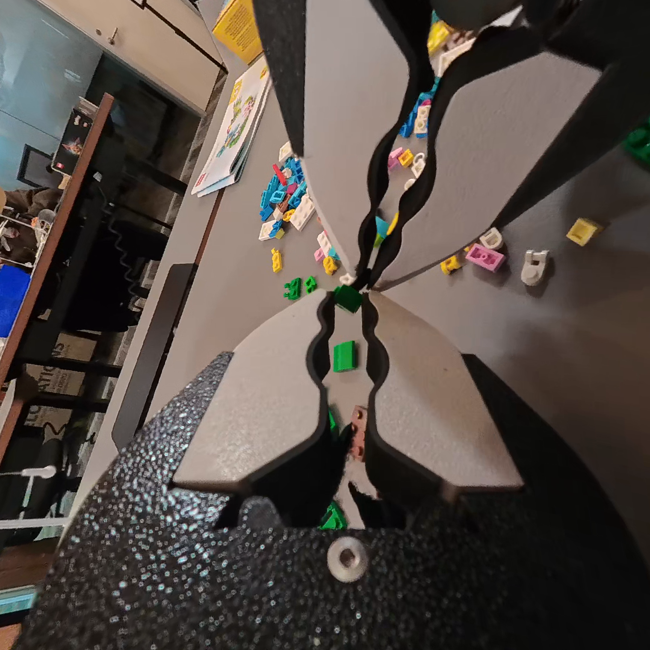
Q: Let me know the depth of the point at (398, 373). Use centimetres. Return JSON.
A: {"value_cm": 8.7}
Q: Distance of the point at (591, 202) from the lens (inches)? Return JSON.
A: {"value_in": 5.0}
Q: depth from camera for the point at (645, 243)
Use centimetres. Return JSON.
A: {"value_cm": 11.2}
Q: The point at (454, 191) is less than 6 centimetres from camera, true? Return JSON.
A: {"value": false}
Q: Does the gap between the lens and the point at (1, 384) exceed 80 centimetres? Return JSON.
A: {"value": true}
